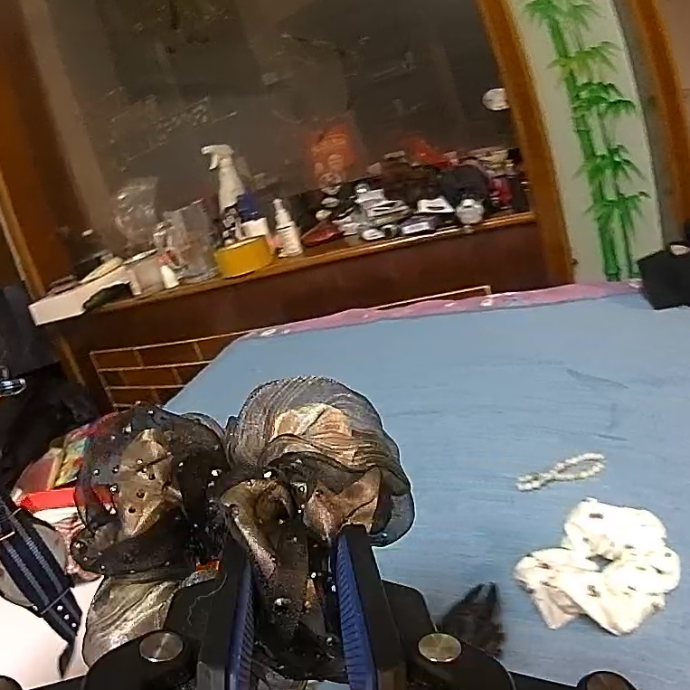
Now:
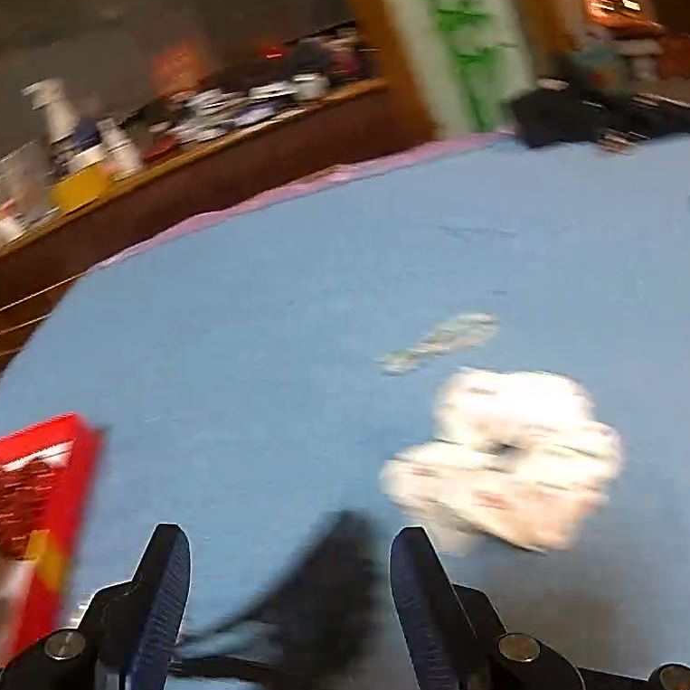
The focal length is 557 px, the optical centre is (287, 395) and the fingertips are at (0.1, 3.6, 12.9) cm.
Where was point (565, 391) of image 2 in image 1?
[651, 522]
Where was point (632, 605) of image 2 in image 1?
[668, 679]
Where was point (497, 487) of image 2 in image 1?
[595, 584]
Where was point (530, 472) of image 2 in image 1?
[617, 577]
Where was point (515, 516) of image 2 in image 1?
[604, 607]
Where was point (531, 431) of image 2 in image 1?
[622, 549]
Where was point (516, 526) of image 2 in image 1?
[604, 614]
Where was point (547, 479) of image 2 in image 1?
[627, 583]
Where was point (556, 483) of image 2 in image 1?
[633, 587]
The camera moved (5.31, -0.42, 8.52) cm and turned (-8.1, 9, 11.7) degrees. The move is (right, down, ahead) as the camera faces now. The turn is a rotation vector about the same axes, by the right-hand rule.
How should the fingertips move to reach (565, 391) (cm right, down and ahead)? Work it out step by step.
Same point in image 1: (651, 522)
Lens distortion: too large to triangulate
Depth ~ 22.3 cm
Right of the camera ~ 12.2 cm
Down from the camera ~ -0.2 cm
From the fingertips = (right, down, depth) - fingertips = (12.2, -0.2, 22.3) - (0.1, 3.6, 12.9) = (12.1, -3.8, 9.4) cm
If I closed now, would that point be between the fingertips? no
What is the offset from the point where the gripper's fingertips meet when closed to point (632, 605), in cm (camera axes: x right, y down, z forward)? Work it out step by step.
Same point in image 1: (668, 679)
Lens distortion: too large to triangulate
Depth ~ 16.9 cm
Right of the camera ~ 13.0 cm
Down from the camera ~ 7.9 cm
From the fingertips = (right, down, depth) - fingertips = (13.0, 7.9, 16.9) - (0.1, 3.6, 12.9) = (12.9, 4.3, 4.0) cm
If I closed now, would that point be between the fingertips? no
